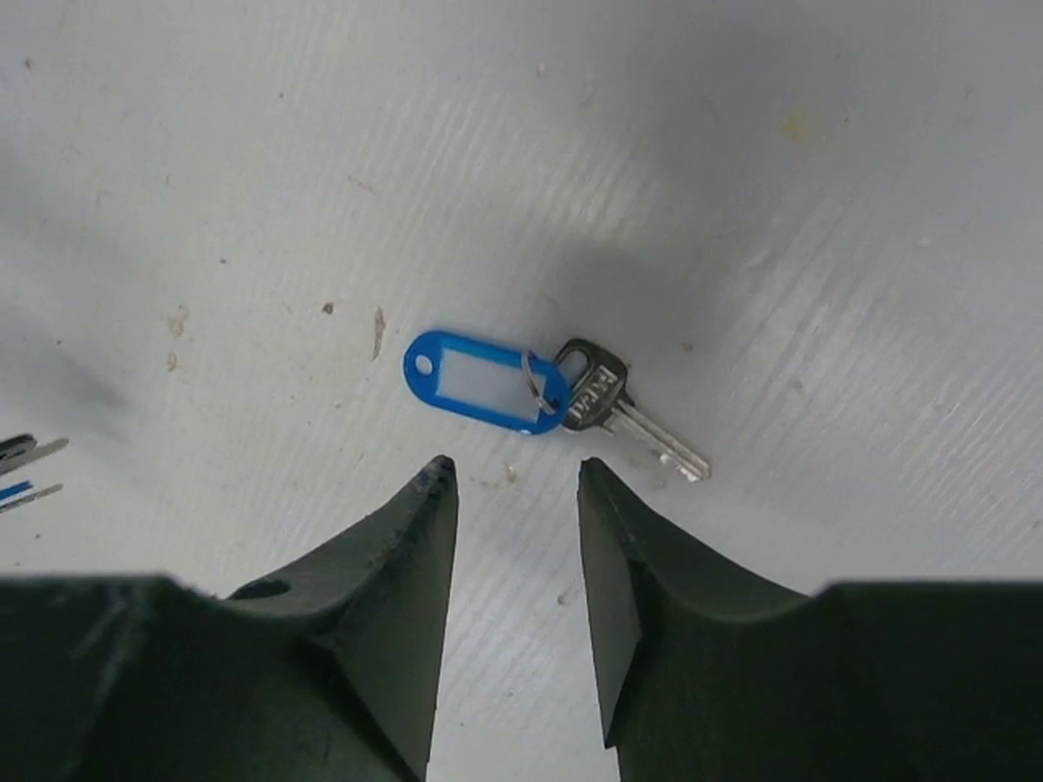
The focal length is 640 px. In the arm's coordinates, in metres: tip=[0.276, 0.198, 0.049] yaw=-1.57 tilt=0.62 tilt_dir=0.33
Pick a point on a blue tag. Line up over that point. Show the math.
Blue tag: at (465, 375)
Where the gripper would land: (543, 427)
Gap right in the picture ≈ -0.023 m
Gap up in the picture ≈ 0.014 m
Picture right, in the arm's axes = (cos(yaw), sin(yaw)) = (cos(-1.57), sin(-1.57)) = (0.001, -1.000)
Picture up, in the arm's axes = (-sin(yaw), cos(yaw)) = (1.000, 0.001)
Move = gap right × picture right + gap up × picture up = -0.023 × (0.001, -1.000) + 0.014 × (1.000, 0.001) = (0.014, 0.023) m
Target = tip + move = (0.276, 0.198) + (0.014, 0.023) = (0.290, 0.221) m
Distance to move = √(0.014² + 0.023²) = 0.027 m
Already lined up (within 0.02 m)? 0.027 ≥ 0.02, so no
